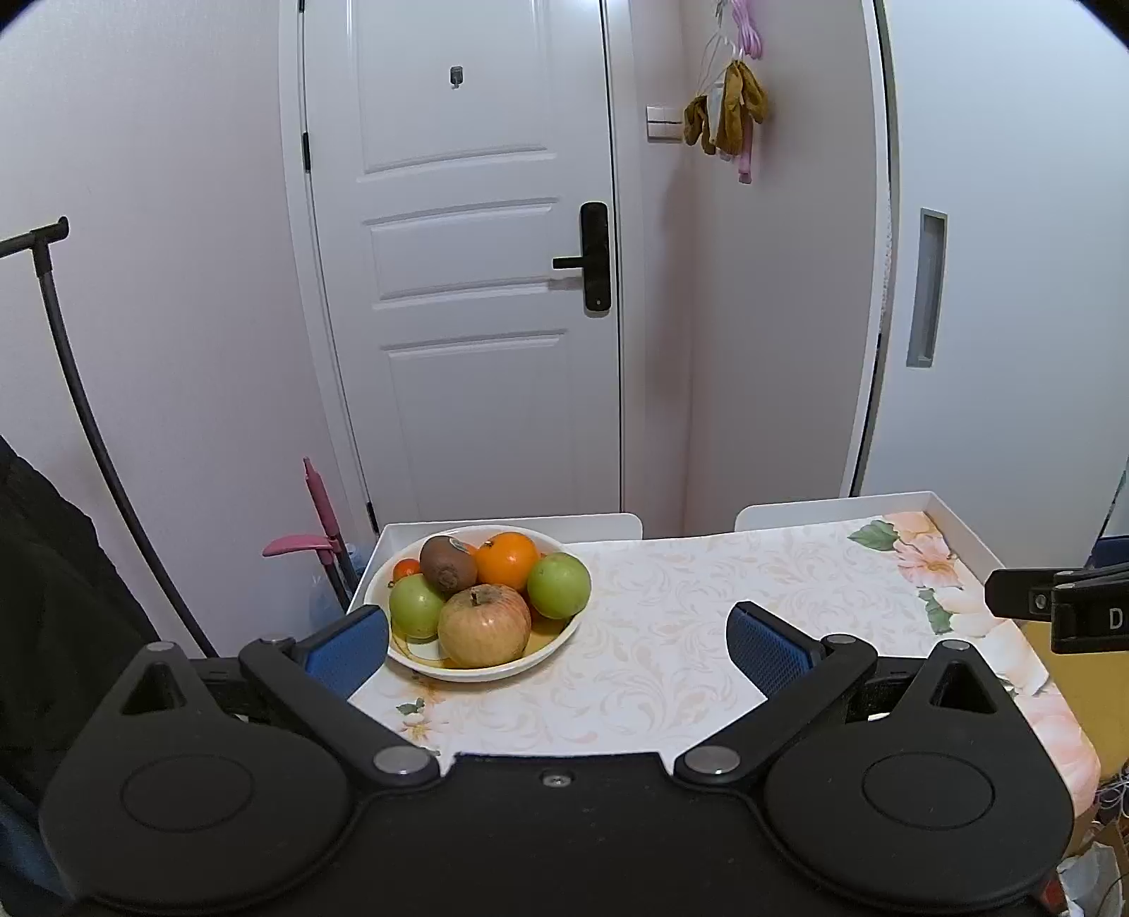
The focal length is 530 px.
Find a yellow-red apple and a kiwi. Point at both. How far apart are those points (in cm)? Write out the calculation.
Yellow-red apple: pixel (484, 625), depth ≈ 37.8 cm
Kiwi: pixel (447, 563), depth ≈ 41.3 cm
Difference in the image plane ≈ 5.4 cm
Depth difference = 41.3 - 37.8 = 3.5 cm
Total distance = √(difference in the image plane² + depth difference²) = √(5.4² + 3.5²) = 6.4 cm
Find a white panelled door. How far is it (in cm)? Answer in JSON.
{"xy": [466, 283], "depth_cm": 125.0}
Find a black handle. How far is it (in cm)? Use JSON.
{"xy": [590, 259], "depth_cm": 121.2}
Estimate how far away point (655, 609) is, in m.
0.473
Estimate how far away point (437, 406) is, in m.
1.411
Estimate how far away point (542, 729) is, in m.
0.366
